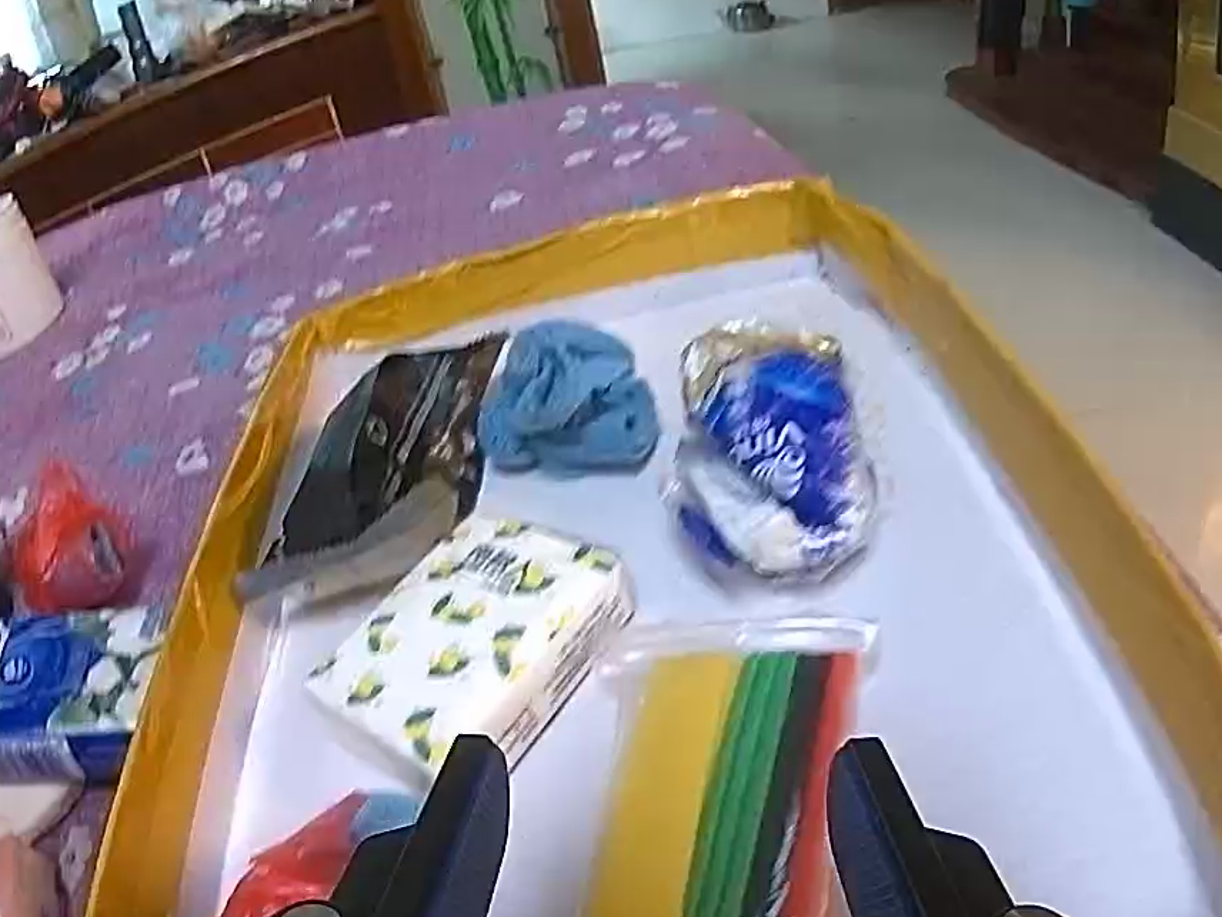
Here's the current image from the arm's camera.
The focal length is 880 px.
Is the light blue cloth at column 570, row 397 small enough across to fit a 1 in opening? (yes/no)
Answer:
no
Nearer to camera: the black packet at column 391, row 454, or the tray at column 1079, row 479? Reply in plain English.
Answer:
The black packet at column 391, row 454 and the tray at column 1079, row 479 differ in depth, and the closer of them is the tray.
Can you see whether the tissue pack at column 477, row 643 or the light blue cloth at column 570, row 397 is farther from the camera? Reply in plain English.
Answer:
Between the tissue pack at column 477, row 643 and the light blue cloth at column 570, row 397, the object deeper in the scene is the light blue cloth.
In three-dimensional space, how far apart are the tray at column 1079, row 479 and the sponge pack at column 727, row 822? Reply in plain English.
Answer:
Measured point to point, the tray at column 1079, row 479 and the sponge pack at column 727, row 822 are 4.6 in apart.
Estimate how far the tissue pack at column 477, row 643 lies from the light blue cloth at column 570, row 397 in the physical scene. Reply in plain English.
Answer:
Straight-line distance, the light blue cloth at column 570, row 397 to the tissue pack at column 477, row 643: 3.8 in.
